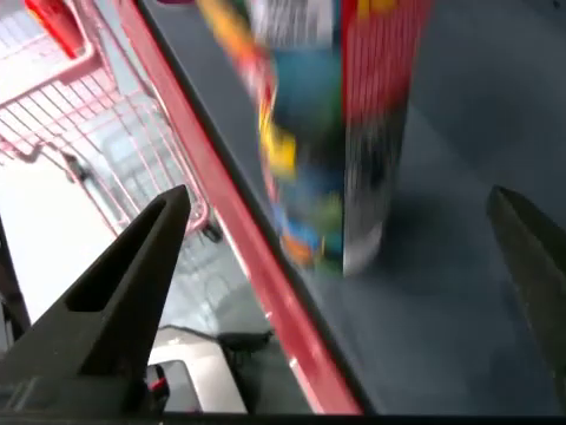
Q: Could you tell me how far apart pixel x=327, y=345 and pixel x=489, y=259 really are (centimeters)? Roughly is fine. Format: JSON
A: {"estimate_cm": 11}
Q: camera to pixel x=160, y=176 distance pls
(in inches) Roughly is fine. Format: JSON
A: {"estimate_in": 57}
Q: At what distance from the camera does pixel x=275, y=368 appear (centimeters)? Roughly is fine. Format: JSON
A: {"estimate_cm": 107}
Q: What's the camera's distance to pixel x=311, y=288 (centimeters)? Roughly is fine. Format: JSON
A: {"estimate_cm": 24}
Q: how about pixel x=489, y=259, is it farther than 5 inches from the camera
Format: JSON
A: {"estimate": true}
